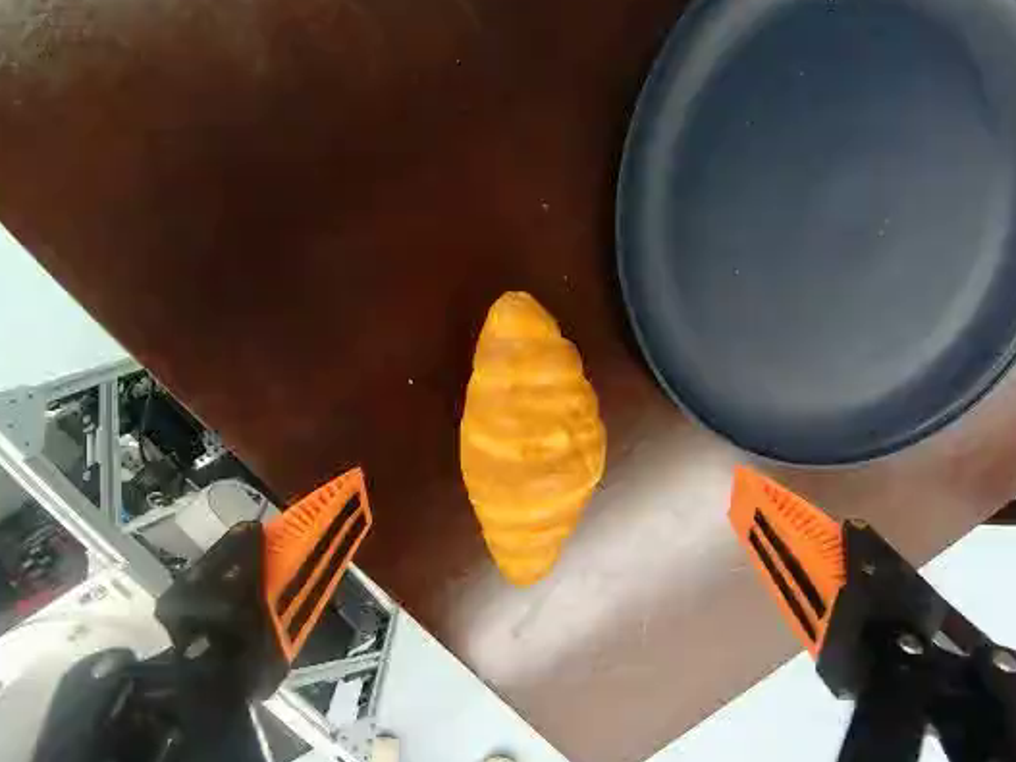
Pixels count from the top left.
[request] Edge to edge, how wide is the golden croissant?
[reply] 2.6 in
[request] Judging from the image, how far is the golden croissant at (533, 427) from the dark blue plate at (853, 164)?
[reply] Best guess: 8.3 in.
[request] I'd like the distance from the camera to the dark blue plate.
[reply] The camera is 9.1 in from the dark blue plate.
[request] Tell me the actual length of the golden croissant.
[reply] I make the golden croissant about 5.5 in.
